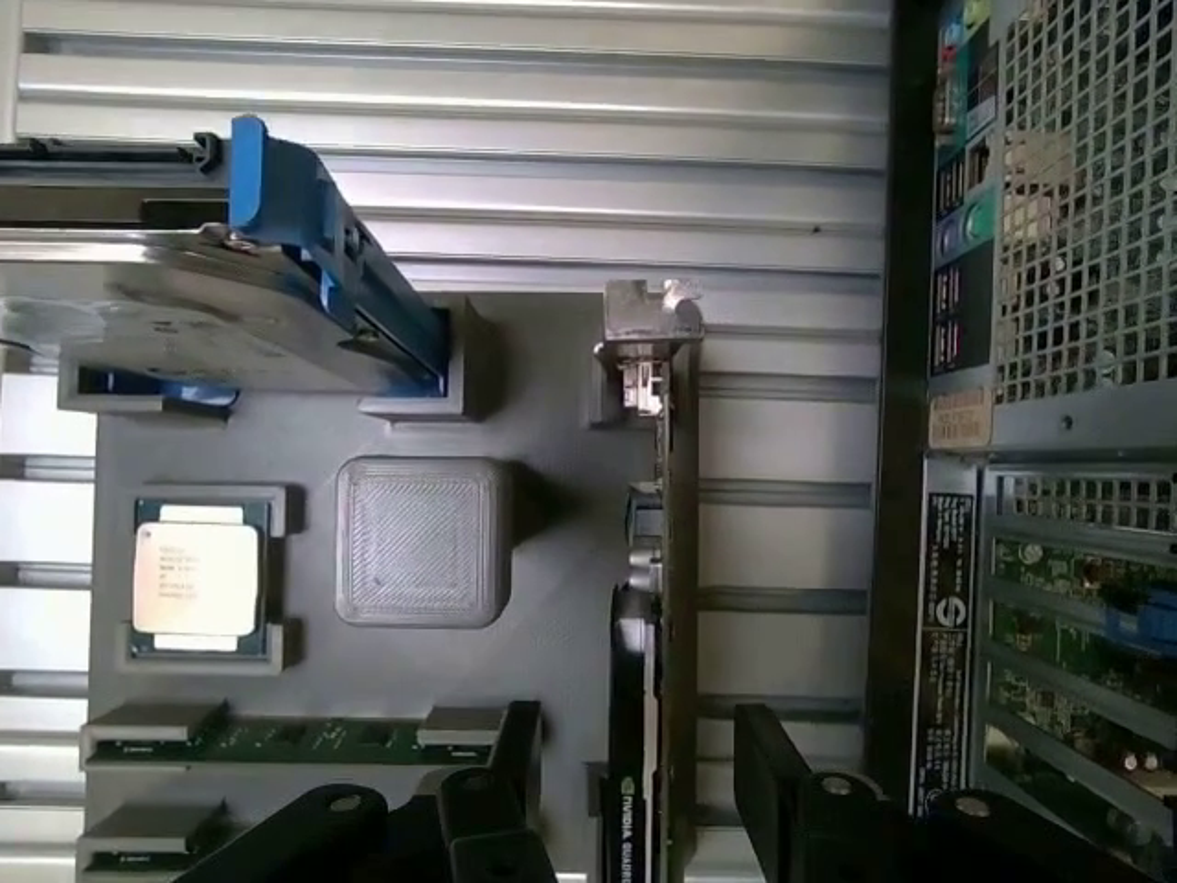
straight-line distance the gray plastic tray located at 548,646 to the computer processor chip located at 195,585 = 5 inches
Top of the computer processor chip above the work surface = 1 inch
